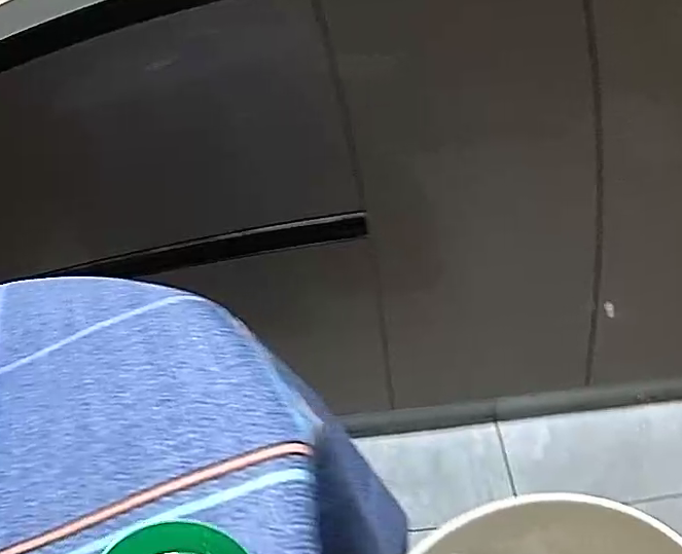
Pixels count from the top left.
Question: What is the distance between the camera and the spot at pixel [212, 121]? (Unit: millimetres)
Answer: 769

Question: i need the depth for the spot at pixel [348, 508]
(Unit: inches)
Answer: 12.8

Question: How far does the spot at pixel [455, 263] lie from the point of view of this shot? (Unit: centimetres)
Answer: 88.0

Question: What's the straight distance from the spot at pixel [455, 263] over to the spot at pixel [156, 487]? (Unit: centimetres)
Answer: 69.8

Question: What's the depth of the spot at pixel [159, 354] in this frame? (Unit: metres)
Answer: 0.315

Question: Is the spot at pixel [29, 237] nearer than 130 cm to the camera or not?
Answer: Yes.

